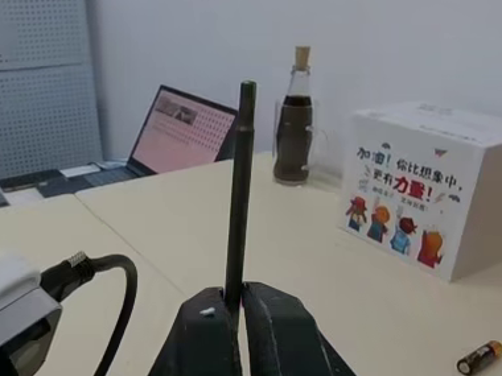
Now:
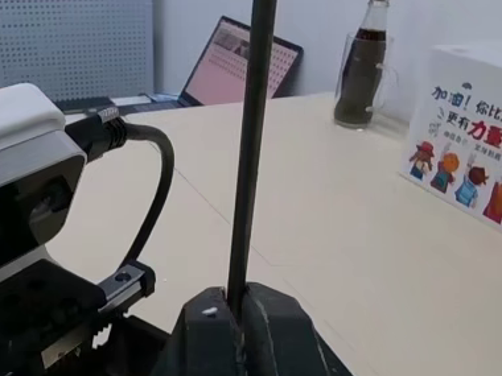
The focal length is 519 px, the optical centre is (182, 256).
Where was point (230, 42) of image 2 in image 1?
[171, 109]
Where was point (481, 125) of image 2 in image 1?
[403, 180]
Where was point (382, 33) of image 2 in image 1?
[307, 99]
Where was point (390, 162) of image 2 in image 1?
[329, 216]
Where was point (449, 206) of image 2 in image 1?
[386, 254]
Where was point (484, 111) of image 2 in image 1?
[404, 168]
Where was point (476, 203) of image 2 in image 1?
[409, 251]
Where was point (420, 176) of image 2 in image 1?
[357, 228]
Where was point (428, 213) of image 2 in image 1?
[368, 264]
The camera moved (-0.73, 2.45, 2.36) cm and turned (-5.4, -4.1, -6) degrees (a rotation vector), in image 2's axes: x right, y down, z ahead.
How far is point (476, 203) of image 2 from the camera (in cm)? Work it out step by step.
Match in image 1: (409, 251)
Lens distortion: small
Without the rotation = (409, 251) rotated by (5.4, 4.1, 6) degrees = (457, 228)
Disparity in y = 228 - 203 = 25 px
Pixels from centre = 228 - 256 = -28 px
Depth = (focal length * move down - pixels from centre * move ahead) / disparity = (519 * 2.45 - (-28) * 2.36) / 25 = (1271.55 - (-66.08)) / 25 = 1337.63 / 25 = 53.5 cm
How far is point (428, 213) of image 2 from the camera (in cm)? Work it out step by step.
Match in image 1: (368, 264)
Lens distortion: small
Without the rotation = (368, 264) rotated by (5.4, 4.1, 6) degrees = (412, 237)
Disparity in y = 237 - 213 = 24 px
Pixels from centre = 237 - 256 = -19 px
Depth = (focal length * move down - pixels from centre * move ahead) / disparity = (519 * 2.45 - (-19) * 2.36) / 24 = (1271.55 - (-44.84)) / 24 = 1316.39 / 24 = 54.8 cm
